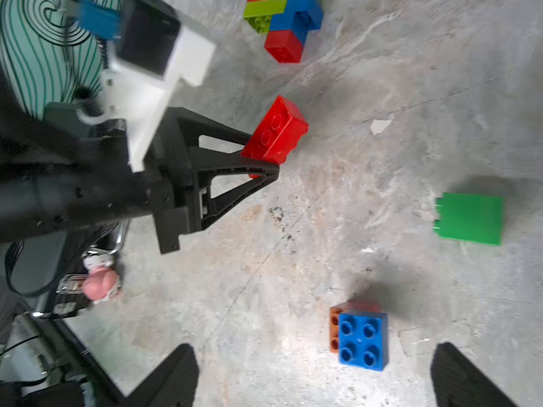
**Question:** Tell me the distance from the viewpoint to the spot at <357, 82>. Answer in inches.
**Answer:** Maybe 11.6 inches.

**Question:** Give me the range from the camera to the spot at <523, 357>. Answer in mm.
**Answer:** 187 millimetres from the camera.

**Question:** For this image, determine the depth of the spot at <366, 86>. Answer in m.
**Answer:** The depth is 0.288 metres.

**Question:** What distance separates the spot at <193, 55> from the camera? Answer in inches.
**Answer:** 6.6 inches, roughly.

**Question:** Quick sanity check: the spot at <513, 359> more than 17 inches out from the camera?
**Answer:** Nope

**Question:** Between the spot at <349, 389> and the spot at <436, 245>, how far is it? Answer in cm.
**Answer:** They're about 14.0 centimetres apart.

